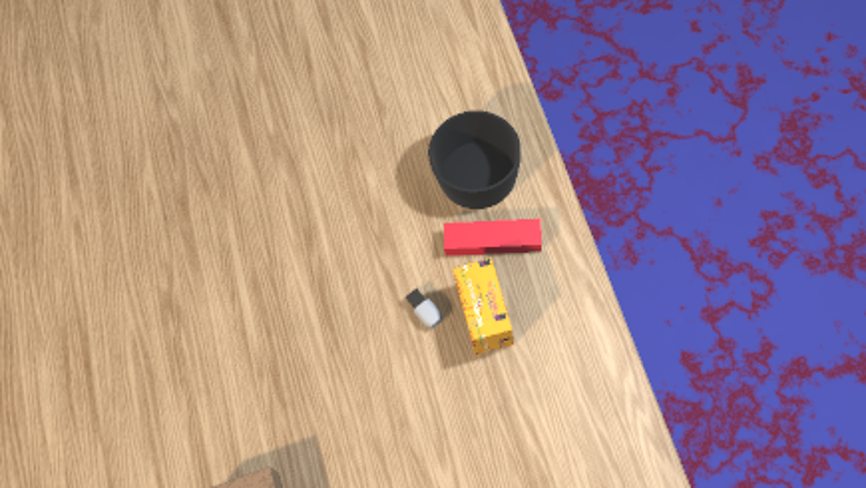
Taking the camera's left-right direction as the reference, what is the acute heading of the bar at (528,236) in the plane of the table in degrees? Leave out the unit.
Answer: 0
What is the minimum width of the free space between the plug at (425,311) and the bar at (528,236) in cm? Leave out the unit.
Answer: 4
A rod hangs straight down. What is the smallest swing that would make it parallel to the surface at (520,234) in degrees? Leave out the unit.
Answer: 89
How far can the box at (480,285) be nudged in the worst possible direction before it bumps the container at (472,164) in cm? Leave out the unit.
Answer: 6
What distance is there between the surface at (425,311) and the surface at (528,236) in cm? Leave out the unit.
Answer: 12
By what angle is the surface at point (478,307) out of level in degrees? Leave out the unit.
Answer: 0
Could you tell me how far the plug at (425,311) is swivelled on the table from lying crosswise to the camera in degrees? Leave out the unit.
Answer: 52
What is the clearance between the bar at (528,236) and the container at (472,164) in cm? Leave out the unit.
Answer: 2
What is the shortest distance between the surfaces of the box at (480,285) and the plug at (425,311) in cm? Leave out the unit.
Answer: 2
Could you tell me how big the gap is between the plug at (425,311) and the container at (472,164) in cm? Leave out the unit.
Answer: 9
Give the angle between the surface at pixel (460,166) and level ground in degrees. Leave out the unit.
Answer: 0
